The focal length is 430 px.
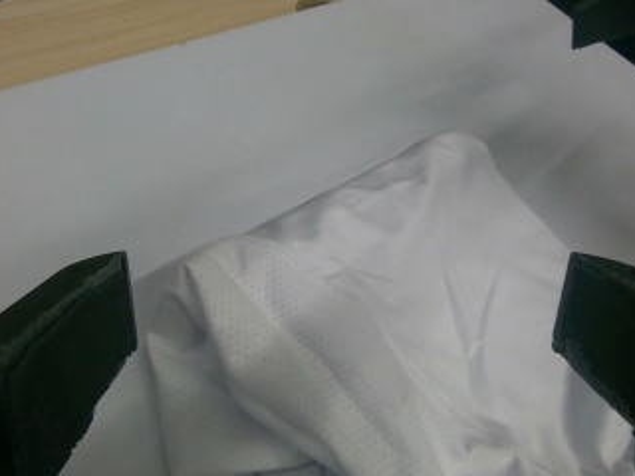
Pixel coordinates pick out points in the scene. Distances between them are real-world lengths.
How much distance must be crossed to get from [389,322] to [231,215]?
0.09 meters

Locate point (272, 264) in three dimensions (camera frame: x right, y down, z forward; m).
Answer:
(-0.016, 0.010, 0.156)

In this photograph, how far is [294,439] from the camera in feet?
0.43

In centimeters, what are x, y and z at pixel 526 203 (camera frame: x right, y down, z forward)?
(12.8, -2.1, 26.7)

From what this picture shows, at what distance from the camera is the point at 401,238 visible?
212 mm

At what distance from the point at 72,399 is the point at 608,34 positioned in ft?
0.99

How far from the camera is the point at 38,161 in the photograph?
0.19 m

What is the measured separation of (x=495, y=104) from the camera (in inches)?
12.47

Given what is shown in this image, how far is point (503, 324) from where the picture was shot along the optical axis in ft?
0.69

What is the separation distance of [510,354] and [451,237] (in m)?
0.07

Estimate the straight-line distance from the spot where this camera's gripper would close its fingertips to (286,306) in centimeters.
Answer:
4.5

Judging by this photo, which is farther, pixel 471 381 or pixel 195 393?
pixel 471 381

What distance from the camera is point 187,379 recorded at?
0.506 ft

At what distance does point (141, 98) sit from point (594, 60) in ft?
1.34

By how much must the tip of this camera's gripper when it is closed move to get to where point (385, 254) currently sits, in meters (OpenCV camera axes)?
(0.025, 0.000, 0.088)

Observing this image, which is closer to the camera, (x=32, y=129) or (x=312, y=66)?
(x=32, y=129)

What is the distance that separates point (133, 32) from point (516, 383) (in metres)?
0.31

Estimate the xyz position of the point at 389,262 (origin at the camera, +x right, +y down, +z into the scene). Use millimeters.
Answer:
(34, 12, 204)

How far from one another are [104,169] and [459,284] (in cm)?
17.8

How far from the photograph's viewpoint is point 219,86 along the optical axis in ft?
0.81

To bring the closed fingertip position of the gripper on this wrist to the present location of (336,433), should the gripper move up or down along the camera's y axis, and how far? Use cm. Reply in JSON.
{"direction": "down", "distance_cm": 5.3}

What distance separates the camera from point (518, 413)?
0.621 feet

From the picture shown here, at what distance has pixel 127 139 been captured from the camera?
0.21 meters

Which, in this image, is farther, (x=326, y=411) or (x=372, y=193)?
(x=372, y=193)

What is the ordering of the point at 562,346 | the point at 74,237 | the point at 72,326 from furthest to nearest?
the point at 74,237, the point at 562,346, the point at 72,326

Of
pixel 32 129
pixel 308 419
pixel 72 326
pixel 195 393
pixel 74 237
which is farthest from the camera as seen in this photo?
pixel 32 129

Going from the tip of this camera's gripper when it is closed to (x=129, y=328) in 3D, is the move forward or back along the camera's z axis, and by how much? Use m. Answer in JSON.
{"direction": "back", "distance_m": 0.032}
